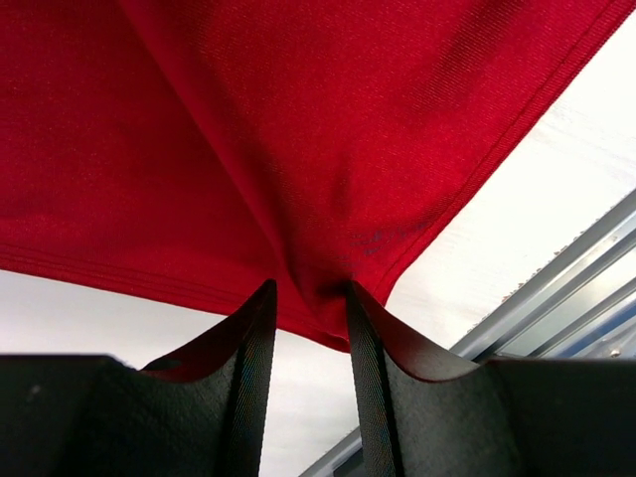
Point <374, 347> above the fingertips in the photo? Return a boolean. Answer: false
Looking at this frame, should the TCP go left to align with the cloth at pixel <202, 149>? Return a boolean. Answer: true
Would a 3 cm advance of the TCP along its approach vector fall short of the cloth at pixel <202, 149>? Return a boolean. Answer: false
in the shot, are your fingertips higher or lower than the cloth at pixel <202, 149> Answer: lower
